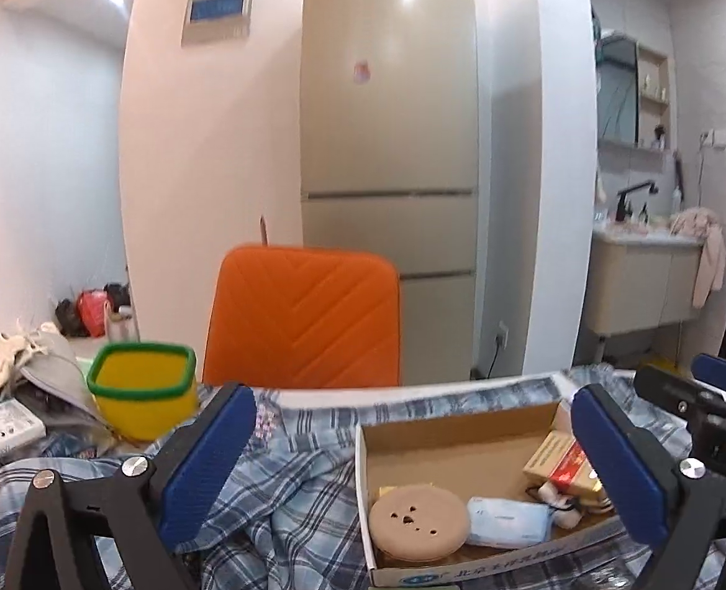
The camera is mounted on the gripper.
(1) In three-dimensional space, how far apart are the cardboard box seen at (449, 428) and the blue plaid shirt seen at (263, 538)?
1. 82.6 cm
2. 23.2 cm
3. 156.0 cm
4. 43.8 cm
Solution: 2
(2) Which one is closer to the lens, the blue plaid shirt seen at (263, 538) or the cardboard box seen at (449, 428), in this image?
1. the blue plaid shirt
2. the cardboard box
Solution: 1
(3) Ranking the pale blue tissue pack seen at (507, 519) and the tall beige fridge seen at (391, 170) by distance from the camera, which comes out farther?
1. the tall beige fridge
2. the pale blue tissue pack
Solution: 1
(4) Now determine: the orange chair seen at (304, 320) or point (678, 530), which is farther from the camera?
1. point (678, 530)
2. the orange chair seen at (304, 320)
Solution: 2
